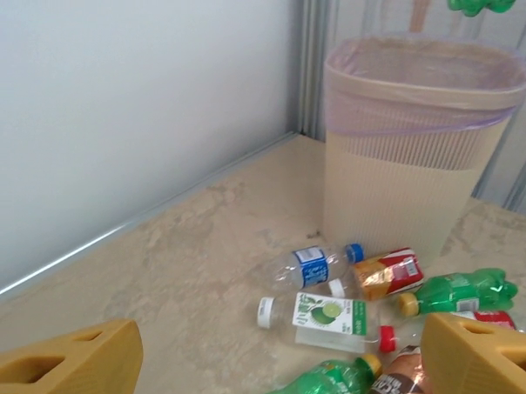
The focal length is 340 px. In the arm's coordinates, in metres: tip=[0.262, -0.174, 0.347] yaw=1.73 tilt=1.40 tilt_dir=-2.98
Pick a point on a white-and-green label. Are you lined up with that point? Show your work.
White-and-green label: at (324, 317)
Going straight down, the gripper lands: below the picture
Offset right in the picture ≈ 0.059 m
Offset up in the picture ≈ 0.213 m
Picture right, in the arm's axes = (cos(yaw), sin(yaw)) = (cos(1.73), sin(1.73)) = (-0.159, 0.987)
Picture up, in the arm's axes = (-sin(yaw), cos(yaw)) = (-0.987, -0.159)
Move = offset right × picture right + offset up × picture up = 0.059 × (-0.159, 0.987) + 0.213 × (-0.987, -0.159) = (-0.220, 0.024) m
New position = tip + move = (0.262, -0.174) + (-0.220, 0.024) = (0.042, -0.150) m
Length of the move = √((-0.220)² + 0.024²) = 0.221 m
Lined up (within 0.02 m)? 0.221 ≥ 0.02, so no
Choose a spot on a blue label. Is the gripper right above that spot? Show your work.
Blue label: at (306, 262)
Going straight down, the gripper lands: below the picture
Offset right in the picture ≈ 0.040 m
Offset up in the picture ≈ 0.296 m
Picture right, in the arm's axes = (cos(yaw), sin(yaw)) = (cos(1.73), sin(1.73)) = (-0.159, 0.987)
Picture up, in the arm's axes = (-sin(yaw), cos(yaw)) = (-0.987, -0.159)
Move = offset right × picture right + offset up × picture up = 0.040 × (-0.159, 0.987) + 0.296 × (-0.987, -0.159) = (-0.299, -0.008) m
New position = tip + move = (0.262, -0.174) + (-0.299, -0.008) = (-0.037, -0.182) m
Length of the move = √((-0.299)² + (-0.008)²) = 0.299 m
Lined up (within 0.02 m)? 0.299 ≥ 0.02, so no
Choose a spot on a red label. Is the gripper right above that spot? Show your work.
Red label: at (406, 271)
Going straight down, the gripper lands: below the picture
Offset right in the picture ≈ 0.178 m
Offset up in the picture ≈ 0.273 m
Picture right, in the arm's axes = (cos(yaw), sin(yaw)) = (cos(1.73), sin(1.73)) = (-0.159, 0.987)
Picture up, in the arm's axes = (-sin(yaw), cos(yaw)) = (-0.987, -0.159)
Move = offset right × picture right + offset up × picture up = 0.178 × (-0.159, 0.987) + 0.273 × (-0.987, -0.159) = (-0.298, 0.132) m
New position = tip + move = (0.262, -0.174) + (-0.298, 0.132) = (-0.036, -0.042) m
Length of the move = √((-0.298)² + 0.132²) = 0.326 m
Lined up (within 0.02 m)? 0.326 ≥ 0.02, so no
